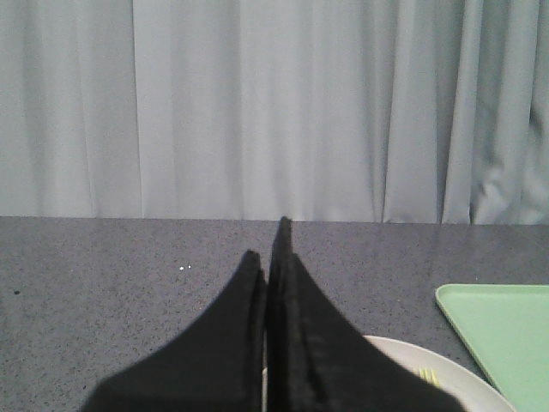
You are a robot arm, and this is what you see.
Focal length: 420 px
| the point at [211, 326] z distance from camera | 0.08 metres. |
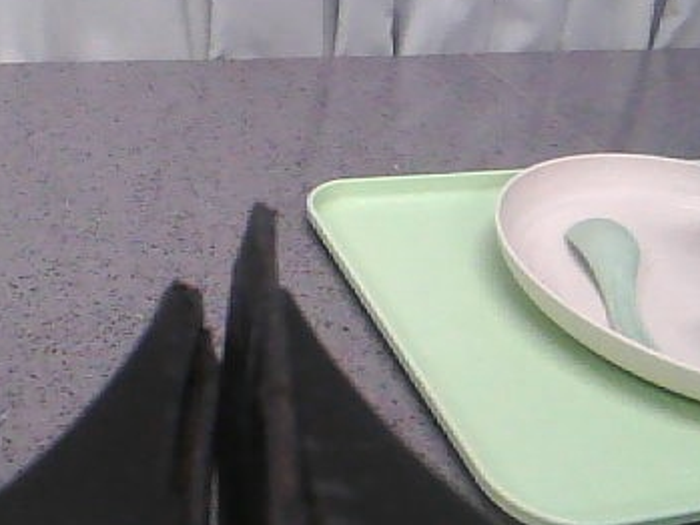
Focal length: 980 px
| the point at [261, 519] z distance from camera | 0.09 metres. |
